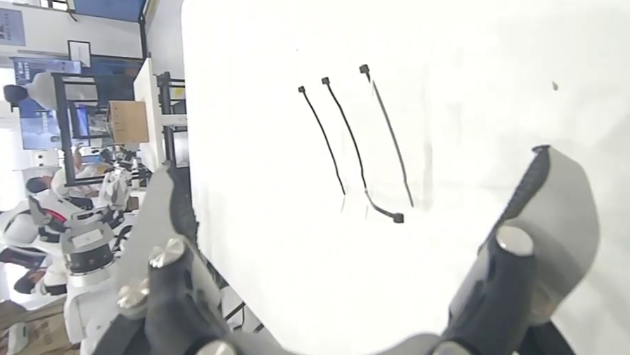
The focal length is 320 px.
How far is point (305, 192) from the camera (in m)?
0.34
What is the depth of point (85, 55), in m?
4.23
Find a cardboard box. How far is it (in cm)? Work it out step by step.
Pixel: (126, 114)
Endpoints: (128, 101), (130, 143)
Apparent span = sqrt((130 - 128)^2 + (143 - 101)^2) = 42 px
Physical span: about 21.9 cm
Distance from the camera = focal length * physical span / apparent span = 320 * 21.9 / 42 = 166.9 cm
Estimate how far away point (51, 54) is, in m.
4.22
